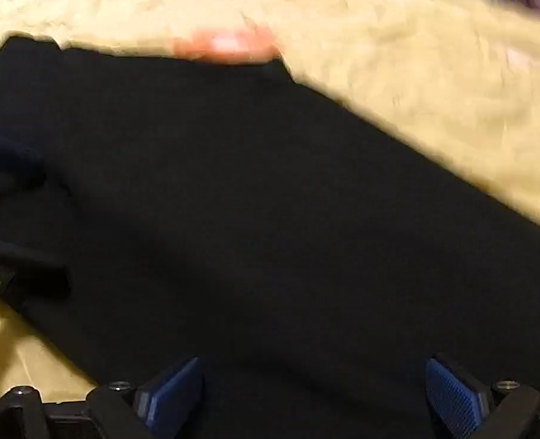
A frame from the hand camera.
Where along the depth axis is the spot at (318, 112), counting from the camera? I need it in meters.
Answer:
In camera coordinates, the spot at (318, 112) has a depth of 0.224 m.
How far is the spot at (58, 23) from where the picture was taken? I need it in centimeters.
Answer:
In this image, the depth of the spot at (58, 23) is roughly 44.3 cm.
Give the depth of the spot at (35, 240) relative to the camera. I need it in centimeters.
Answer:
The distance from the camera to the spot at (35, 240) is 19.2 cm.
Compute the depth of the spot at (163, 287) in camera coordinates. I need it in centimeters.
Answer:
The spot at (163, 287) has a depth from the camera of 16.8 cm.
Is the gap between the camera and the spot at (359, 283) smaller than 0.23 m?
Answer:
Yes.
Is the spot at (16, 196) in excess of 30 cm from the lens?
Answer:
No.
